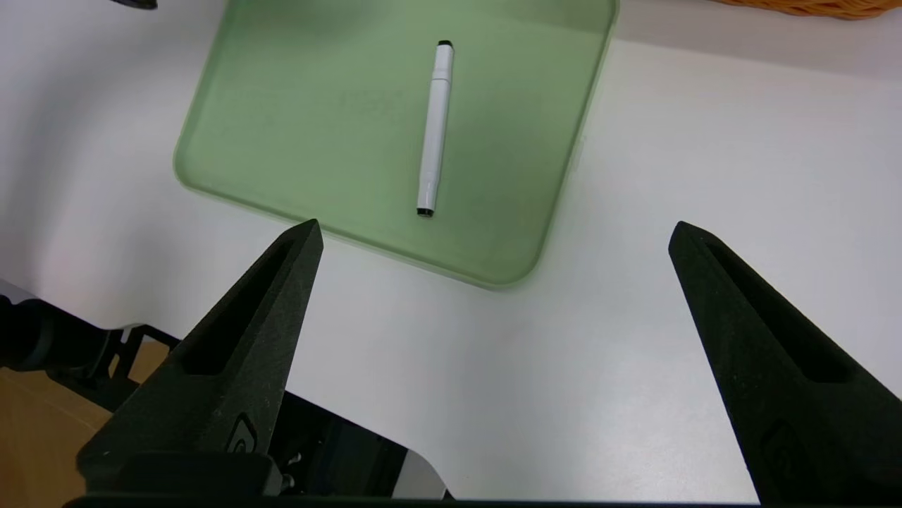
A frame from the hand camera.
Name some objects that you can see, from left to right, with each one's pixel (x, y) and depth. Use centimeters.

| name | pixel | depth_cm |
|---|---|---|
| green tray | [301, 110] | 43.5 |
| white marker | [440, 84] | 38.3 |

